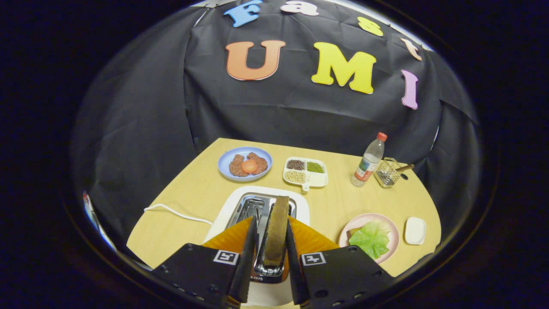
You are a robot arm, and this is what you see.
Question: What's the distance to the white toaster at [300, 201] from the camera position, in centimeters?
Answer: 19.4 centimeters

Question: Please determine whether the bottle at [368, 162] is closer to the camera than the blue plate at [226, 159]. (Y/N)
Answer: Y

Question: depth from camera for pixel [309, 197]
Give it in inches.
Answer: 16.2 inches

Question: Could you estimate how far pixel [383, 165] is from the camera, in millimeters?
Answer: 482 millimeters

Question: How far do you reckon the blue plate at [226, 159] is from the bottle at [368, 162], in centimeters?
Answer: 52.7 centimeters

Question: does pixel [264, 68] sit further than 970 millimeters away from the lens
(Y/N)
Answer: N

